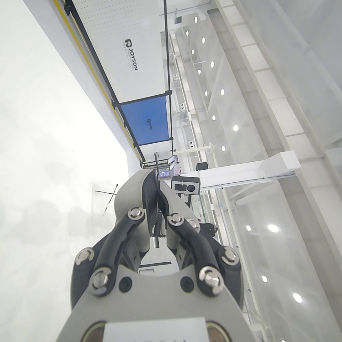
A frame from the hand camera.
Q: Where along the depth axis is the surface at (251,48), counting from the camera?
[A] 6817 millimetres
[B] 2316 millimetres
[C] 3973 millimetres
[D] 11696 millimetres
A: [C] 3973 millimetres
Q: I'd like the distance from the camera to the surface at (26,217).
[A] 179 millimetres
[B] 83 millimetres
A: [A] 179 millimetres
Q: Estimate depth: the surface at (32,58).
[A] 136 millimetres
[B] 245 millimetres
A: [B] 245 millimetres
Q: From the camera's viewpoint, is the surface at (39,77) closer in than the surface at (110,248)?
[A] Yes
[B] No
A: [B] No
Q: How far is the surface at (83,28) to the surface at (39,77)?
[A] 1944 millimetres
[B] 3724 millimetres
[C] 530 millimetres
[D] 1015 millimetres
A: [A] 1944 millimetres
